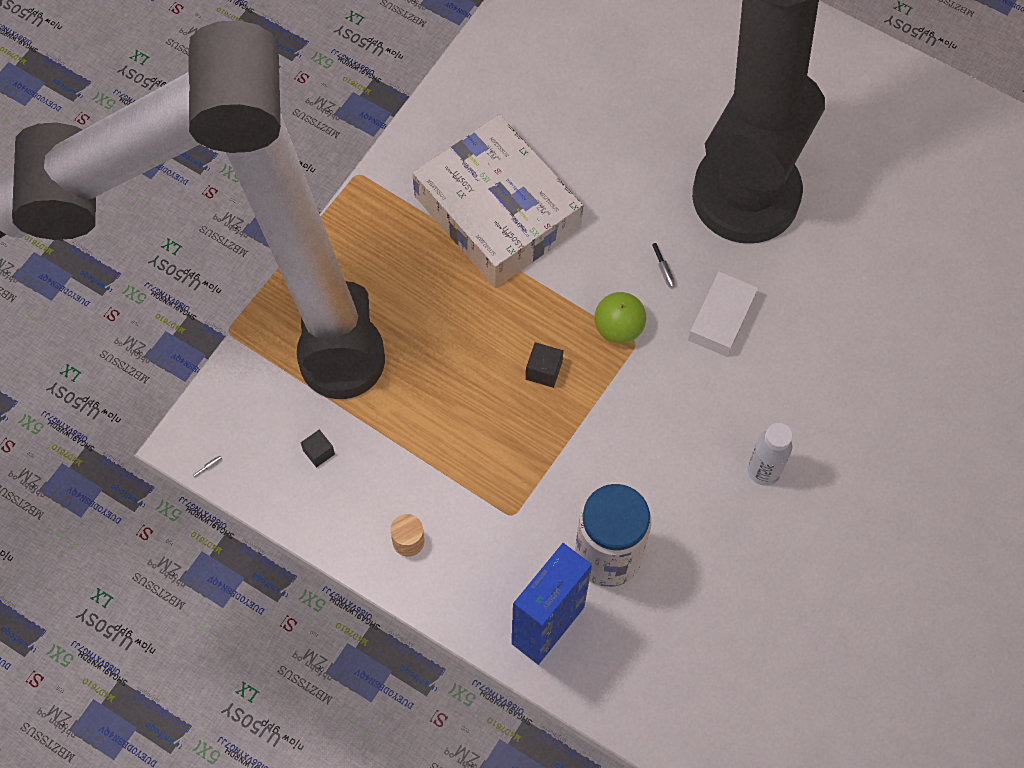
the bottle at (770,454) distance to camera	197 centimetres
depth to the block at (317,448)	203 centimetres
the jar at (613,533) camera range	187 centimetres
